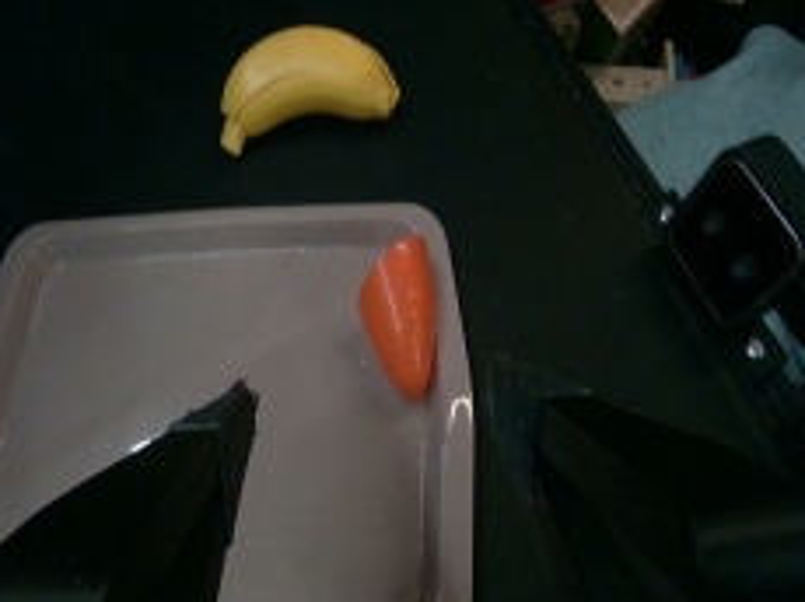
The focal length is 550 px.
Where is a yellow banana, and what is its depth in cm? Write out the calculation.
Location: (306, 85)
Edge pixels: (221, 103), (383, 60)
Size in pixels = √((383 − 221)² + (103 − 60)²) = 168 px
Actual size ≈ 9.0 cm
Depth = focal length × actual size / size in pixels = 550 × 9.0 / 168 = 29.5 cm
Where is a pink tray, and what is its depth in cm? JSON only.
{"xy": [124, 383], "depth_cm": 26.2}
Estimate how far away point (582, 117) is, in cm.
30.4
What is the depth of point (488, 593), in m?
0.221
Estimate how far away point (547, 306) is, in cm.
26.6
